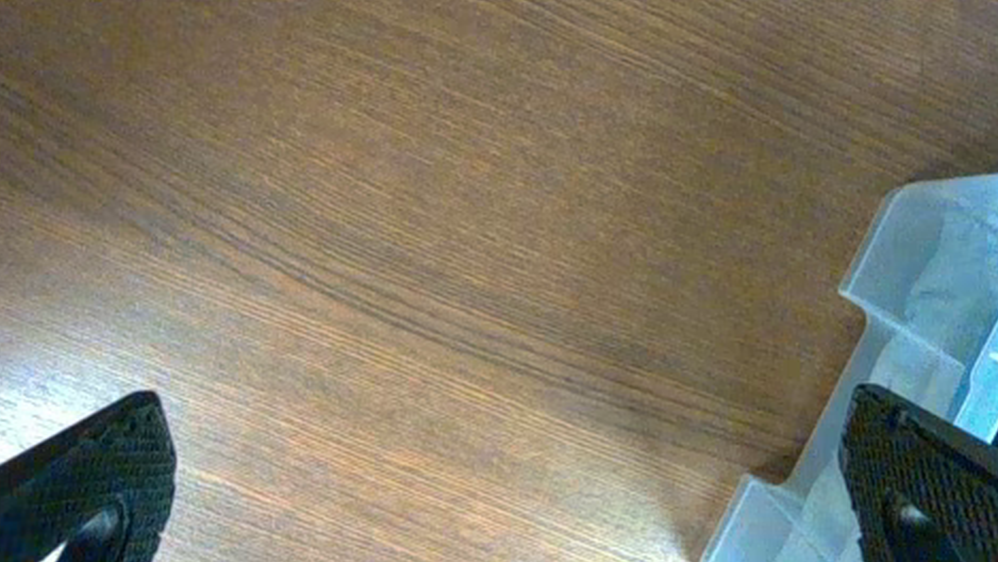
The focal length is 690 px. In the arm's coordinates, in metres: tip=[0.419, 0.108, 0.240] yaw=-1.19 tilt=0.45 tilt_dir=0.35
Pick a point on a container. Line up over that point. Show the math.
Container: pixel (975, 248)
Spot straight below the gripper: (501, 245)
Gap right in the picture ~ 0.196 m
Gap up in the picture ~ 0.008 m
Picture right, in the arm's axes = (cos(yaw), sin(yaw)) = (cos(-1.19), sin(-1.19)) = (0.372, -0.928)
Picture up, in the arm's axes = (-sin(yaw), cos(yaw)) = (0.928, 0.372)
Move = gap right * picture right + gap up * picture up = 0.196 * (0.372, -0.928) + 0.008 * (0.928, 0.372) = (0.080, -0.179) m
New position = tip + move = (0.419, 0.108) + (0.080, -0.179) = (0.499, -0.071) m
Length of the move = sqrt(0.080**2 + (-0.179)**2) = 0.196 m
Lined up to begin with (within 0.02 m)? 0.196 >= 0.02, so no
